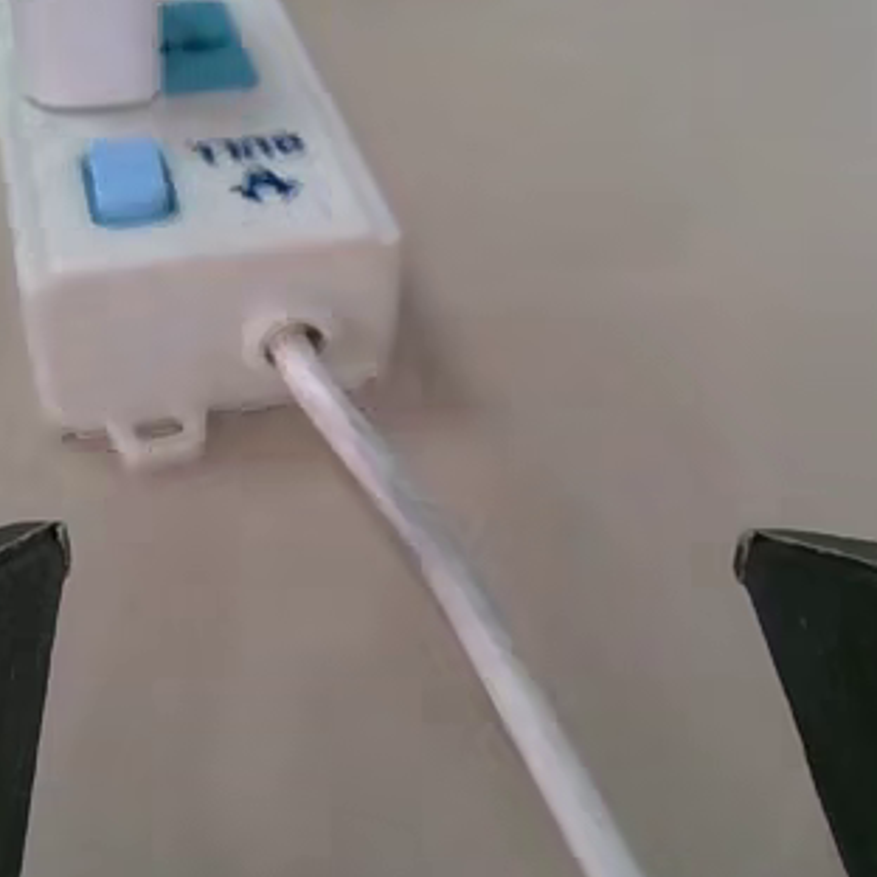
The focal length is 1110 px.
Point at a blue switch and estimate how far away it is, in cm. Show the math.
Location: (127, 184)
Edges: (85, 190), (167, 173)
Apparent size = √((167 − 85)² + (190 − 173)²) = 84 px
Real size ≈ 1.3 cm
Depth = focal length × real size ÷ apparent size = 1110 × 1.3 ÷ 84 = 17.2 cm
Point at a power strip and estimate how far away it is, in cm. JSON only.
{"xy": [198, 220], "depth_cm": 17.1}
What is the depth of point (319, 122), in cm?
19.2
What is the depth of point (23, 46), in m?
0.182
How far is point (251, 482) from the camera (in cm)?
19.0
